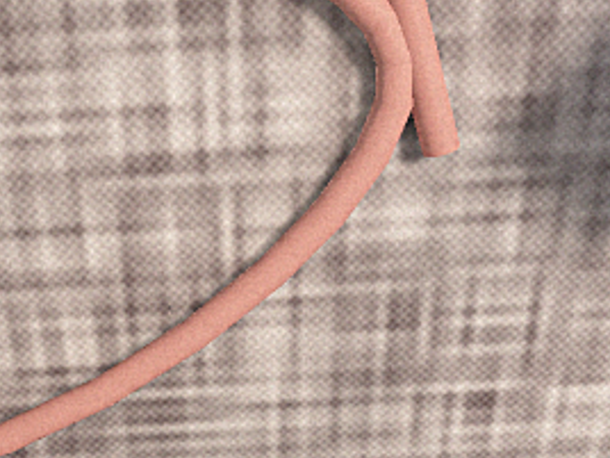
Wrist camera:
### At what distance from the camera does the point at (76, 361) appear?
~0.146 meters

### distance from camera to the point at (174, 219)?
~0.140 meters

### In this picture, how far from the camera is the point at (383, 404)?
~0.159 meters

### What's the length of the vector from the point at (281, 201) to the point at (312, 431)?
~0.047 meters

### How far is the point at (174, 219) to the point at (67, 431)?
~0.048 meters

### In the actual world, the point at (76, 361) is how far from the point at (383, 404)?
~0.059 meters

